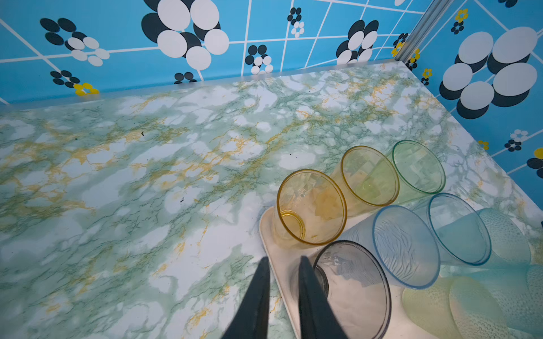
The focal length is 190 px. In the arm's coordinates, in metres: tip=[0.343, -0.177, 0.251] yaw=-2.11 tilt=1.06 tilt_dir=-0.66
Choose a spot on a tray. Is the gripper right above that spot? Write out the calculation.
Tray: pixel (283, 257)
Where the gripper would land: (249, 283)
Offset right in the image ≈ 0.053 m
Offset up in the image ≈ 0.035 m
Image right, in the arm's axes = (cos(yaw), sin(yaw)) = (cos(-2.11), sin(-2.11)) = (-0.513, -0.858)
Image up, in the arm's axes = (-sin(yaw), cos(yaw)) = (0.858, -0.513)
Move = offset right × image right + offset up × image up = 0.053 × (-0.513, -0.858) + 0.035 × (0.858, -0.513) = (0.003, -0.063) m
Target = tip + move = (0.343, -0.177) + (0.003, -0.063) = (0.346, -0.240) m
Length of the move = √(0.003² + (-0.063)²) = 0.063 m
Lined up (within 0.02 m)? 0.063 ≥ 0.02, so no
